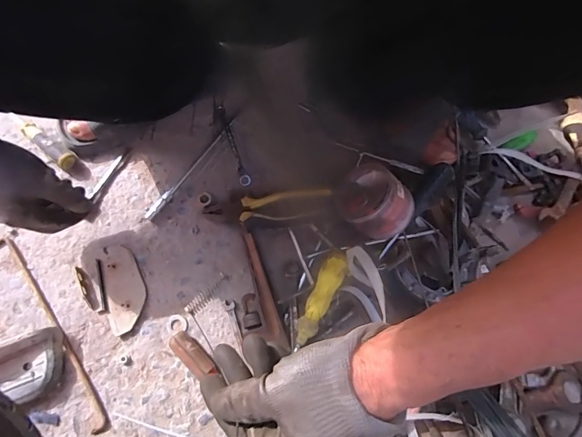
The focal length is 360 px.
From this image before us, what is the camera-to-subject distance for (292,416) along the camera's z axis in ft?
0.754

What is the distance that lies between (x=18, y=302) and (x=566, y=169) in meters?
0.805

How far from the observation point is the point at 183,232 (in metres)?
0.527

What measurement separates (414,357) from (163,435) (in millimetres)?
380

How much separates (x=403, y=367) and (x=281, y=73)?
513 millimetres

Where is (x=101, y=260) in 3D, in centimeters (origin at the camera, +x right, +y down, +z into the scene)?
(-27.0, 5.9, 50.5)

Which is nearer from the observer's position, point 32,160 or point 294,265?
point 32,160

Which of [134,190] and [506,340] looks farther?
[134,190]

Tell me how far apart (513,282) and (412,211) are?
10.91 inches

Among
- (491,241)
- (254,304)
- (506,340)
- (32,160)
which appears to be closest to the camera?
(506,340)

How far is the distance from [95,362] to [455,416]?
0.443 metres

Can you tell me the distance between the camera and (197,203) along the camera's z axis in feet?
1.776

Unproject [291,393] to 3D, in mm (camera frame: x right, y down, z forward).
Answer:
(0, 108, 230)

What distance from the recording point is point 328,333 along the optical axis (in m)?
0.487

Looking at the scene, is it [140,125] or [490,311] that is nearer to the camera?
[490,311]

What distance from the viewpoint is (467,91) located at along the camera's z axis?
20.48 inches

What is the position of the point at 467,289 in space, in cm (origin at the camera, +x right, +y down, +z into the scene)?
(10.9, 4.4, 23.5)

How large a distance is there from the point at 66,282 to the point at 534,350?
0.537 metres

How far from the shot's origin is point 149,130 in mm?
563

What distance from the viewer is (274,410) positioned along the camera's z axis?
23.4 cm

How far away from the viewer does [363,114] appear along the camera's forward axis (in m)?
0.604

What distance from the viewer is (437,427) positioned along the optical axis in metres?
0.438

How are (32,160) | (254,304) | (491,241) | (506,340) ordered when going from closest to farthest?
(506,340)
(32,160)
(254,304)
(491,241)
